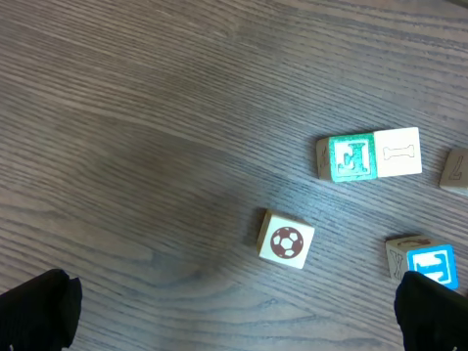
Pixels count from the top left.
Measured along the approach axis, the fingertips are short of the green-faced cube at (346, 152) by 12 cm.
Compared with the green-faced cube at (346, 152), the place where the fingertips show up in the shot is lower.
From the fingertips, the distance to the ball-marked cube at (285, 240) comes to 12 cm.
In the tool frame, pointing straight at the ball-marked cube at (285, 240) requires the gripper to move down.
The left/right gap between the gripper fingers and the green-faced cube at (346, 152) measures 8 cm to the right.
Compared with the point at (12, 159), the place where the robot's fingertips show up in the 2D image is lower.
